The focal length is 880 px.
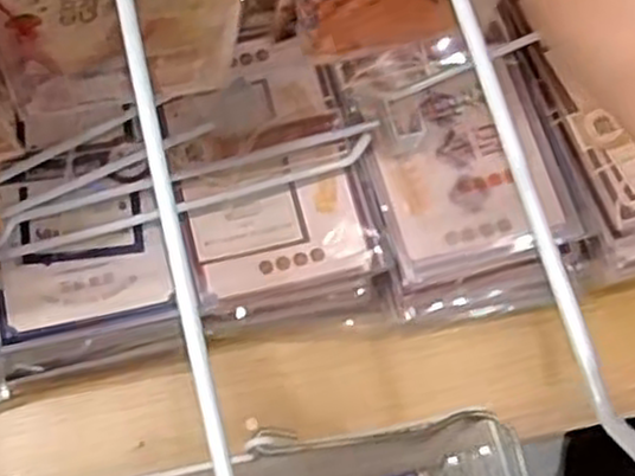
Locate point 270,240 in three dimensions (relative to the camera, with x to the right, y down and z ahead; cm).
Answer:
(-3.0, 0.1, 54.3)

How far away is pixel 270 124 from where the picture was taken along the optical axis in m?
0.560

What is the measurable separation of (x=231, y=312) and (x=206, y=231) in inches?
2.01

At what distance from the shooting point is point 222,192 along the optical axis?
54.2 cm

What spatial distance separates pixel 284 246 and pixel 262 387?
110mm

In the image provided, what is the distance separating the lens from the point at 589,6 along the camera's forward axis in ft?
0.775

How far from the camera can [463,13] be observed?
0.305 m

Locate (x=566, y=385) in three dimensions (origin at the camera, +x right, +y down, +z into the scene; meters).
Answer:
(0.162, 0.096, 0.619)

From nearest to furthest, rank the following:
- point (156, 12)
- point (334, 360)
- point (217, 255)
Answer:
1. point (156, 12)
2. point (217, 255)
3. point (334, 360)

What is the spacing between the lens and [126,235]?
525mm

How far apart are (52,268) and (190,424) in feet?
0.459

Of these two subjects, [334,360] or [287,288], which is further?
[334,360]

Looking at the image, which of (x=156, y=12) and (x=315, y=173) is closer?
(x=156, y=12)

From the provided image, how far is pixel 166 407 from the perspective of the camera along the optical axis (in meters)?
0.580

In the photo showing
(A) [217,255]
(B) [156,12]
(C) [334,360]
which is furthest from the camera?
(C) [334,360]

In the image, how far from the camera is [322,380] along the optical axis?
23.77 inches

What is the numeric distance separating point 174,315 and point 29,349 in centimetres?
8.8

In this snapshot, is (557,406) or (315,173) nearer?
(315,173)

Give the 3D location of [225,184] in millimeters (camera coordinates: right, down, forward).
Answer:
(-58, -34, 544)

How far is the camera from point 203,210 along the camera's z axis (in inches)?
21.17

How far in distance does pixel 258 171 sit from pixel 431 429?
186 millimetres

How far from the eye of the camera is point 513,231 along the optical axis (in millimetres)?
555

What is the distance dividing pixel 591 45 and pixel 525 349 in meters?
0.408
